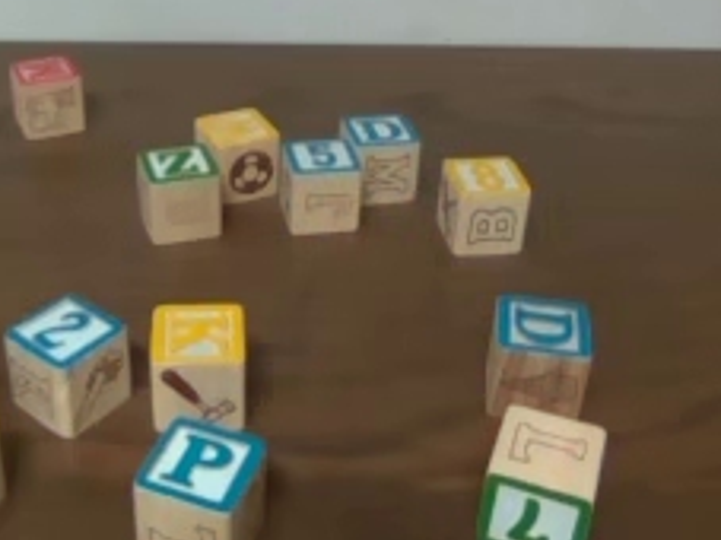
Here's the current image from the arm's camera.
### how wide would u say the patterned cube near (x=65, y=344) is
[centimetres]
4.4 centimetres

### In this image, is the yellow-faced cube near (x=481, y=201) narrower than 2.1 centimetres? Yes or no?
no

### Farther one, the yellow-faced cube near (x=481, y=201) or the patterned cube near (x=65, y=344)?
the yellow-faced cube

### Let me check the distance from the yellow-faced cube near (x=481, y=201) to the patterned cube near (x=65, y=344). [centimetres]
18.5 centimetres

